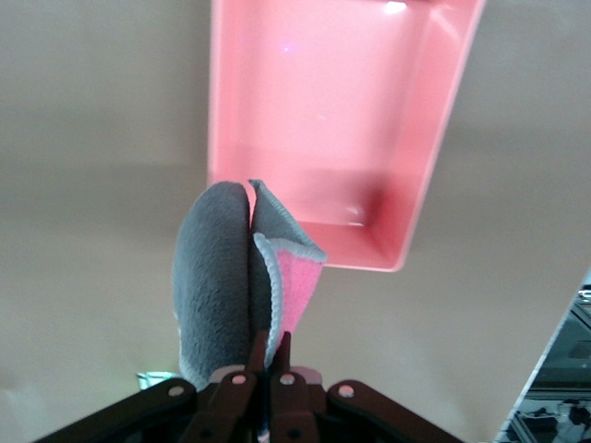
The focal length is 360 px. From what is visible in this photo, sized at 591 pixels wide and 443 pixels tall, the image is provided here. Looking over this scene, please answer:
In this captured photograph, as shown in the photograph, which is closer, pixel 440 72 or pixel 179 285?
pixel 179 285

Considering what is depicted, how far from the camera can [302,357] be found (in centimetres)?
64.7

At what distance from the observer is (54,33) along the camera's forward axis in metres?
0.41

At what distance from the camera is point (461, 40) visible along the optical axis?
34.8 centimetres

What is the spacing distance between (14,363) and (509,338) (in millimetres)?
887

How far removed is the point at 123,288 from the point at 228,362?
472 millimetres

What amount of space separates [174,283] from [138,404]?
0.10 metres

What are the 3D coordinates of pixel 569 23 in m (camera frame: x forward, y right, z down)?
(0.420, 0.321, -0.236)

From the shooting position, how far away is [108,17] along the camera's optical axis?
403 millimetres

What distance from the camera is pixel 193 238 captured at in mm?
204

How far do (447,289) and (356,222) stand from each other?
0.20m

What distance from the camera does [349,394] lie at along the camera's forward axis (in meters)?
0.11

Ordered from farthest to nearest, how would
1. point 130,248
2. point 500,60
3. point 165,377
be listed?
point 165,377, point 130,248, point 500,60

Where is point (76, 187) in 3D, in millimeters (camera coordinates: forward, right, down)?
(490, -306, -49)

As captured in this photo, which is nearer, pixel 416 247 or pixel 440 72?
pixel 440 72

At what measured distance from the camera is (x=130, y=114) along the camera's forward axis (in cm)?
45.1

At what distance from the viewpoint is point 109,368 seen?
0.64 metres

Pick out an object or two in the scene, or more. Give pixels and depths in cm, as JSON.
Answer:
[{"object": "cloth", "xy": [232, 287], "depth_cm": 18.2}]
